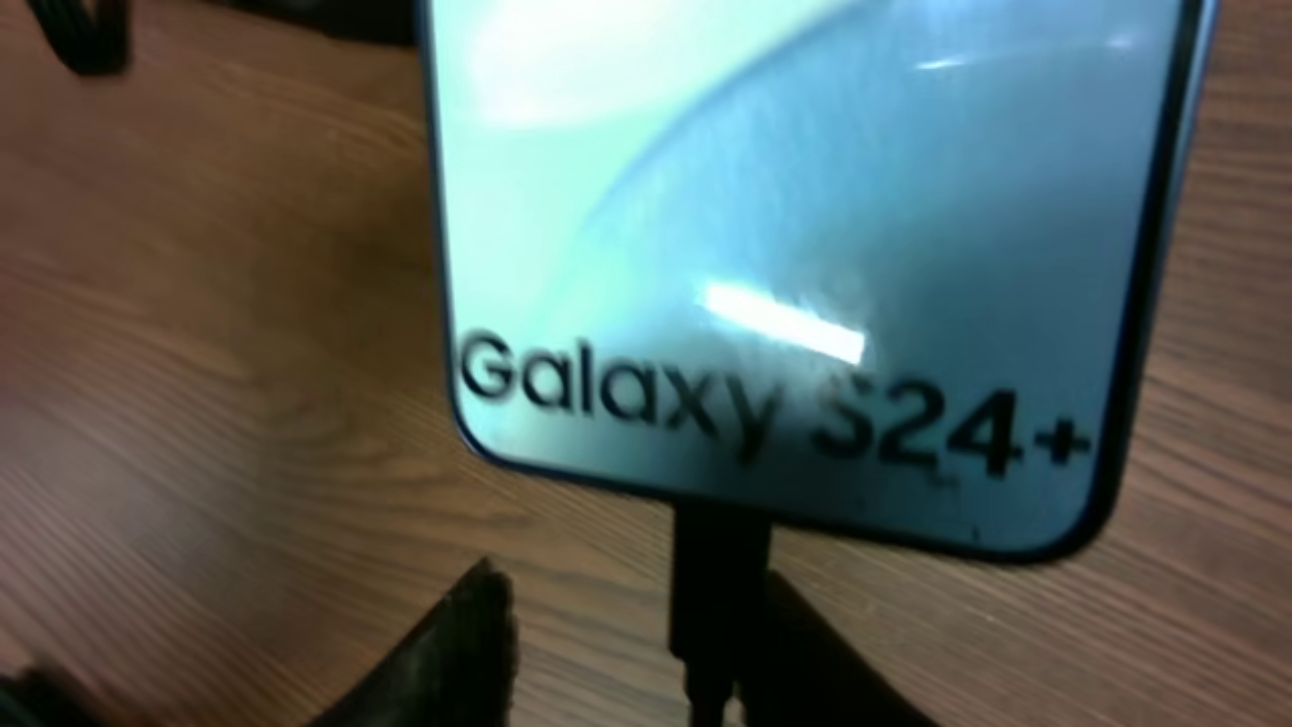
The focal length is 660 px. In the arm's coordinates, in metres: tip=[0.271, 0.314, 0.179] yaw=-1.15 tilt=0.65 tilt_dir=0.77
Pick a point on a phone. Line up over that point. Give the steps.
Phone: at (804, 211)
Where the gripper would land: (755, 519)
Gap right in the picture ≈ 0.025 m
Gap up in the picture ≈ 0.041 m
Picture right, in the arm's axes = (cos(yaw), sin(yaw)) = (cos(-1.15), sin(-1.15)) = (0.408, -0.913)
Picture up, in the arm's axes = (-sin(yaw), cos(yaw)) = (0.913, 0.408)
Move = gap right · picture right + gap up · picture up = 0.025 · (0.408, -0.913) + 0.041 · (0.913, 0.408) = (0.048, -0.006) m
Goal = tip + move = (0.271, 0.314) + (0.048, -0.006) = (0.319, 0.308) m
Length of the move = √(0.048² + (-0.006)²) = 0.048 m
Already lined up (within 0.02 m)? 0.048 ≥ 0.02, so no
